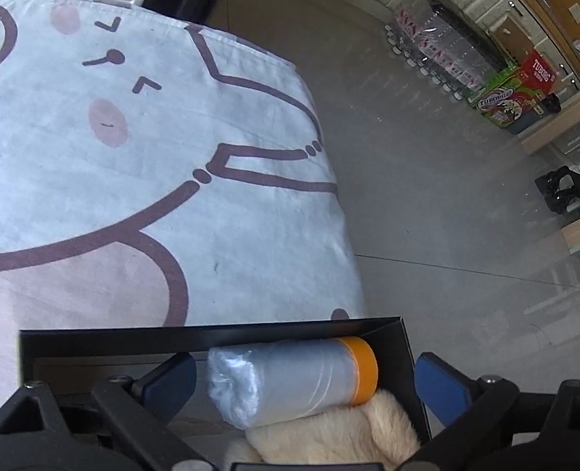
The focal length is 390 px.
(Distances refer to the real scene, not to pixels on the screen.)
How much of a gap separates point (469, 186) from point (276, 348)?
3.072ft

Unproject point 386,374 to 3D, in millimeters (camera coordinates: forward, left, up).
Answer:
(213, -57, -82)

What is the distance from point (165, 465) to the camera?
2.34 inches

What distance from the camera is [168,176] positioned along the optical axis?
0.26 meters

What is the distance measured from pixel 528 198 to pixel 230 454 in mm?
1447

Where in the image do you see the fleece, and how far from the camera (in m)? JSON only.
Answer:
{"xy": [333, 433], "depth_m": 0.173}

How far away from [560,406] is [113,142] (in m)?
0.28

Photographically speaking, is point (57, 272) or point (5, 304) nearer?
point (5, 304)

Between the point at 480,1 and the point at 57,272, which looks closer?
the point at 57,272

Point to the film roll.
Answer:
[291,380]

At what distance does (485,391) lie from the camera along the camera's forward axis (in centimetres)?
8.7

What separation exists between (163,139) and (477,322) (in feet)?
2.23

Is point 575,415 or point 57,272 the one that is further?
point 57,272

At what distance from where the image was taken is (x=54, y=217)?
201 millimetres

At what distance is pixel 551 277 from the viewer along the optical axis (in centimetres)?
107.3

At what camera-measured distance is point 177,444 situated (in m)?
0.07

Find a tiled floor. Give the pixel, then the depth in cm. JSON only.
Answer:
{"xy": [437, 180], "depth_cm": 86.2}

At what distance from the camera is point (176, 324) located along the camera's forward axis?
213 mm

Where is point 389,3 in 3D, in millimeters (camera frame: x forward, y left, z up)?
(1163, -339, 835)

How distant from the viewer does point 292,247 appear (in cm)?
28.8
